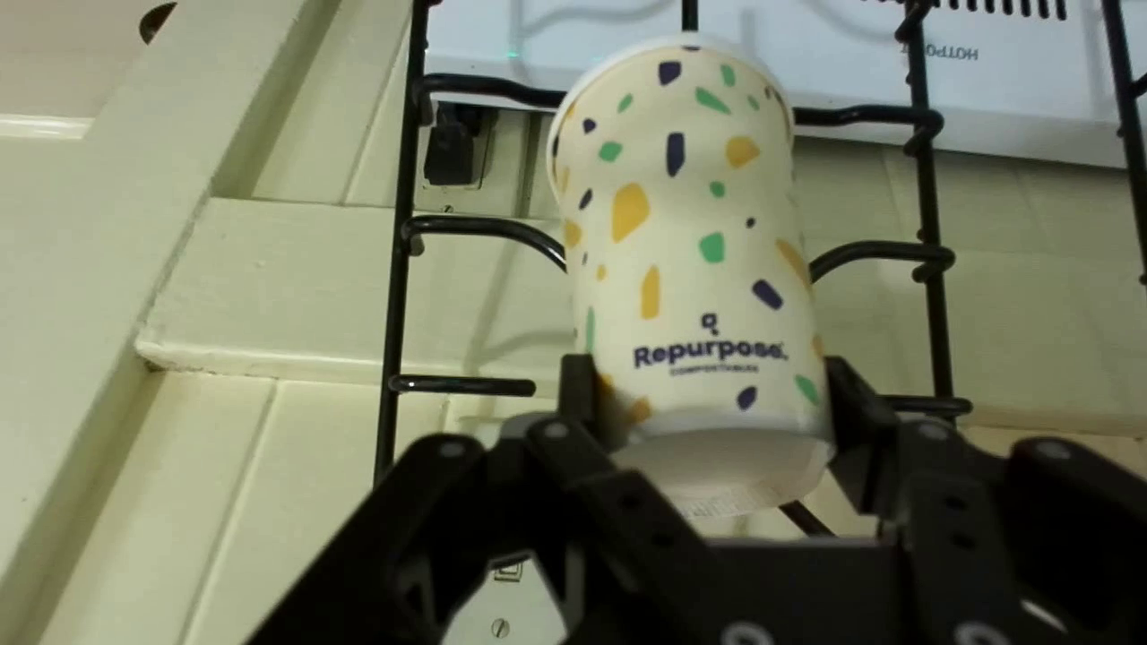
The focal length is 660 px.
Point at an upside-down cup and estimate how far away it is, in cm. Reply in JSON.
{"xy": [689, 233], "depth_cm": 15.5}
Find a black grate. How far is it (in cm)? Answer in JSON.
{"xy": [395, 296], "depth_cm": 25.8}
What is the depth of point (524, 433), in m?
0.12
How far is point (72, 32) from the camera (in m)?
0.69
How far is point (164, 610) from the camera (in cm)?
26.1
